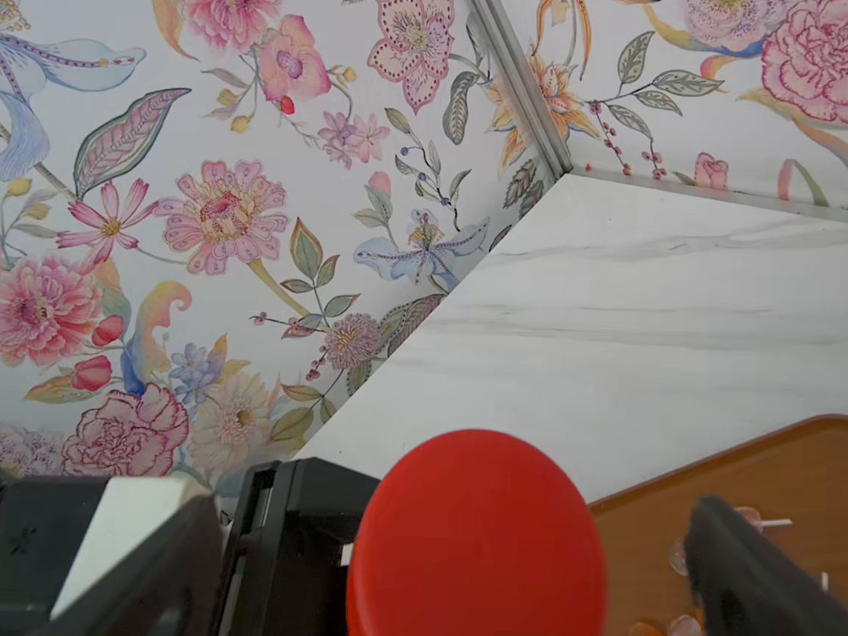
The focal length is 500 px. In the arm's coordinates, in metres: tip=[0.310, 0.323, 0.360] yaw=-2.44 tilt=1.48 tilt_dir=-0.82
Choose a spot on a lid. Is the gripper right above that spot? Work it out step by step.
Lid: at (476, 563)
Going straight down, the gripper lands at: (527, 609)
Offset right in the image ≈ -0.009 m
Offset up in the image ≈ 0.009 m
Image right, in the arm's axes = (cos(yaw), sin(yaw)) = (cos(-2.44), sin(-2.44)) = (-0.764, -0.645)
Image up, in the arm's axes = (-sin(yaw), cos(yaw)) = (0.645, -0.764)
Move = offset right · image right + offset up · image up = -0.009 · (-0.764, -0.645) + 0.009 · (0.645, -0.764) = (0.013, -0.001) m
Goal = tip + move = (0.310, 0.323) + (0.013, -0.001) = (0.323, 0.322) m
Length of the move = √(0.013² + (-0.001)²) = 0.013 m
Lined up (within 0.02 m)? 0.013 < 0.02, so yes
